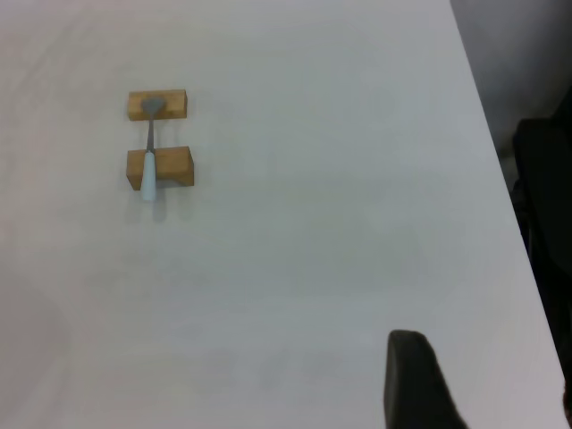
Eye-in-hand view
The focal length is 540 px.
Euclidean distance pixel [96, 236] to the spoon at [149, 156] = 96 millimetres
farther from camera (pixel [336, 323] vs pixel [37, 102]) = pixel [37, 102]
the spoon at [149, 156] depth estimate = 539 millimetres
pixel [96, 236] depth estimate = 543 millimetres
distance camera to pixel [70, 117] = 615 millimetres
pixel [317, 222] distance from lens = 551 millimetres
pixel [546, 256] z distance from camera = 851 millimetres
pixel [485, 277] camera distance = 524 millimetres
